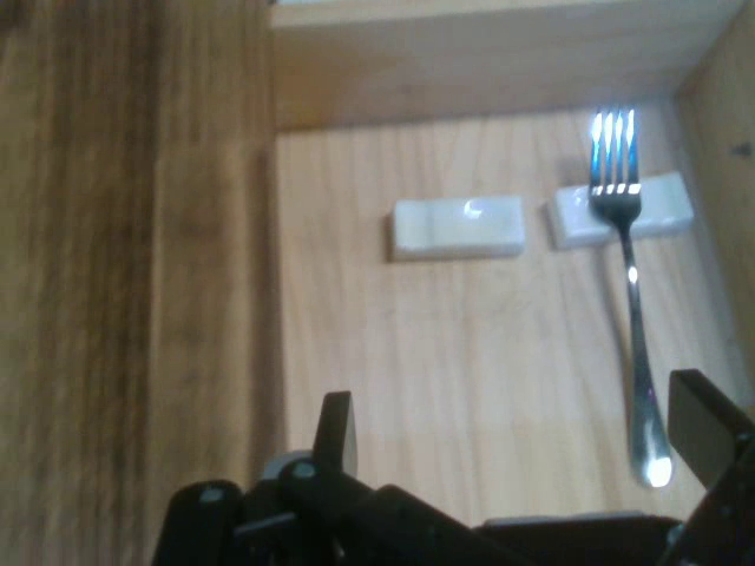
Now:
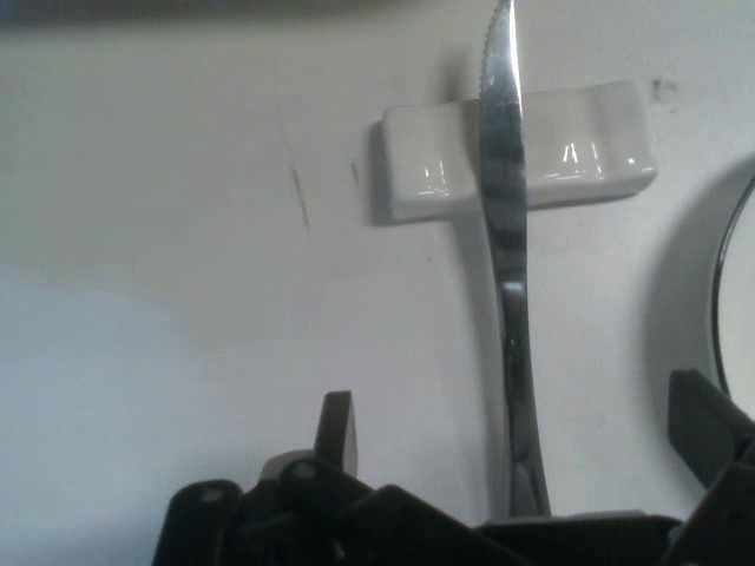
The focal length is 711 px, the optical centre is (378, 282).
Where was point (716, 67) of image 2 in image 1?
out of view
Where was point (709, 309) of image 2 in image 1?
out of view
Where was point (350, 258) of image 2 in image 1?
out of view
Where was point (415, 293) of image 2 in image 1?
out of view
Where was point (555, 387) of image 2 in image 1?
out of view
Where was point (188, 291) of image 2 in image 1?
out of view
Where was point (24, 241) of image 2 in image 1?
out of view
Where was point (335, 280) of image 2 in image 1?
out of view
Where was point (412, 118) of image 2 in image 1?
out of view
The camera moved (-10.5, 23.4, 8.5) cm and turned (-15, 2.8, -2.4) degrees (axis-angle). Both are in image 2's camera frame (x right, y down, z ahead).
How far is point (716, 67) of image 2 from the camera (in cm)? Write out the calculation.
Same point in image 1: out of view, so can't triangulate
Depth ≈ 30.3 cm
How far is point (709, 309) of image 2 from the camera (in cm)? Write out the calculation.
Same point in image 1: out of view, so can't triangulate
Depth ≈ 28.3 cm
